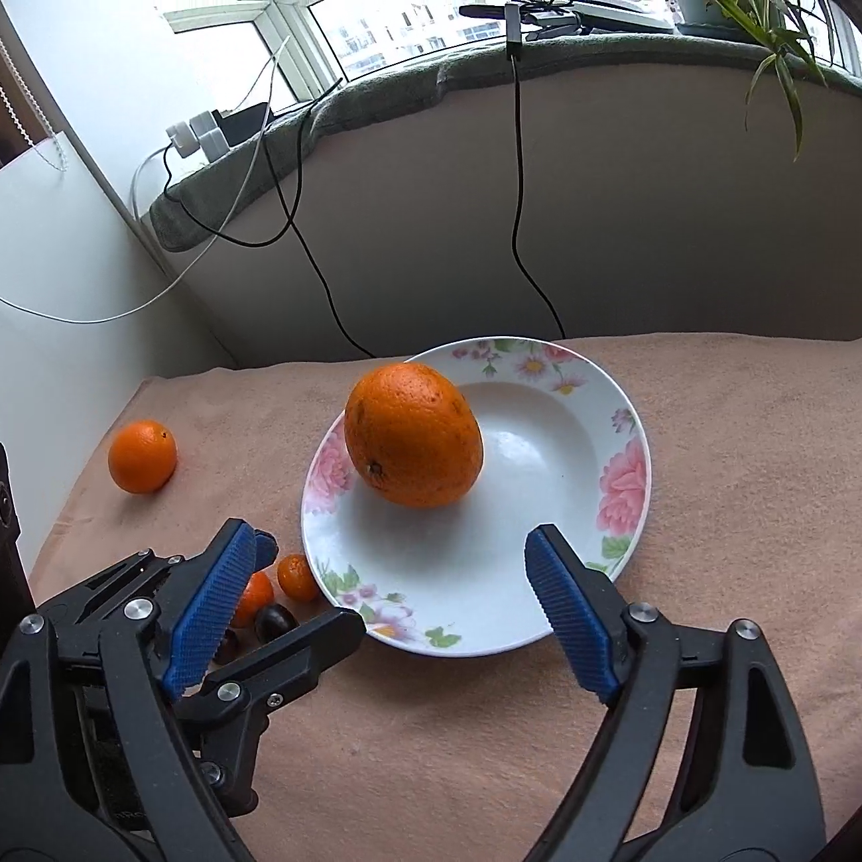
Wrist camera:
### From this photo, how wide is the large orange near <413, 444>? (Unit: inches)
2.4 inches

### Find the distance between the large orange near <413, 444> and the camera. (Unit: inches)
6.8 inches

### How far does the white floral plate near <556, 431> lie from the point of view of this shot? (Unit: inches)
8.0 inches

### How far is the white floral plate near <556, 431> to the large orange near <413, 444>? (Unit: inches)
3.3 inches

